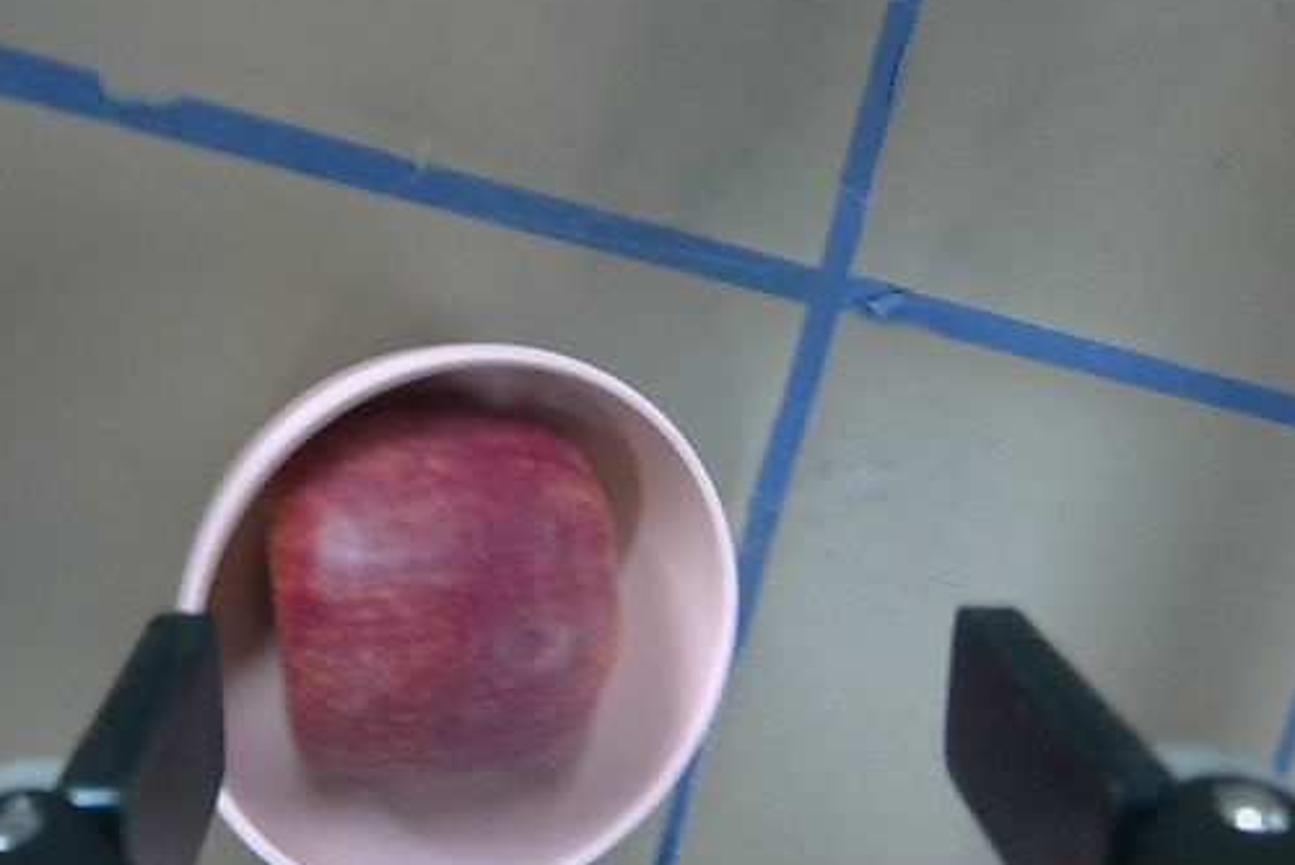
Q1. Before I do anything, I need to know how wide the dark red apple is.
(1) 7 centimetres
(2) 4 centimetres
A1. 1

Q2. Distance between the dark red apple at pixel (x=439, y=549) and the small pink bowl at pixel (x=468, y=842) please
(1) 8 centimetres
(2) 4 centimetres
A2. 1

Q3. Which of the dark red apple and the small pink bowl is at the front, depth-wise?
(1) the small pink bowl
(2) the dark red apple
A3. 2

